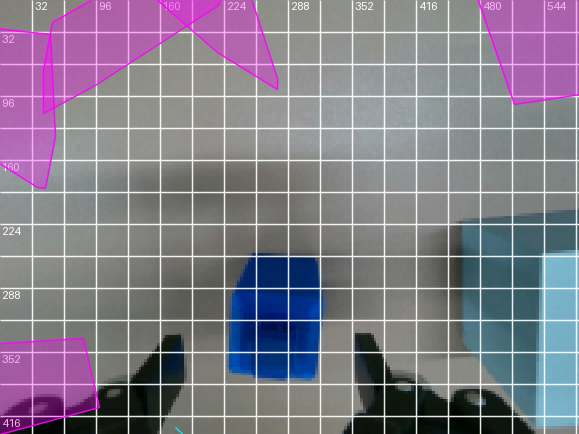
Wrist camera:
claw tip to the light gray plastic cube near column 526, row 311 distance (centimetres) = 12.5
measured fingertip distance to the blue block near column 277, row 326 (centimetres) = 1.6
